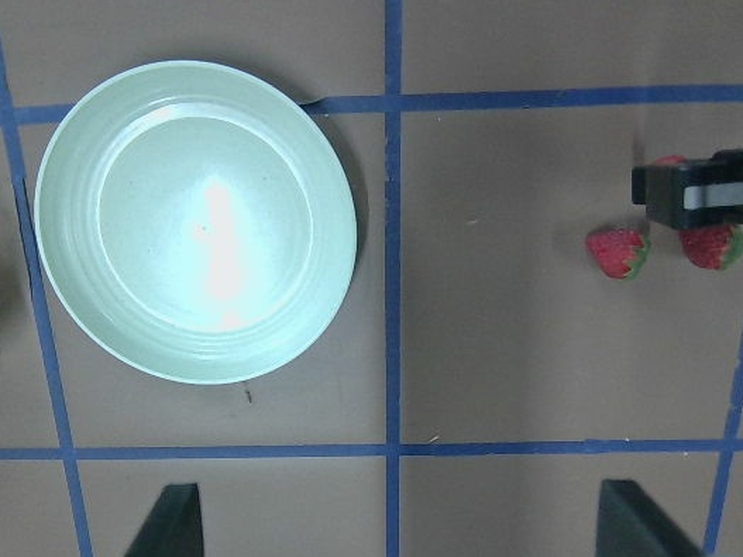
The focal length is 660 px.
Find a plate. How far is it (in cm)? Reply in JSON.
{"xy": [193, 212], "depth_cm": 41.6}
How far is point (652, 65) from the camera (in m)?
0.387
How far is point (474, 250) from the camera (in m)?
0.427
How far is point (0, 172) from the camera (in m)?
0.417
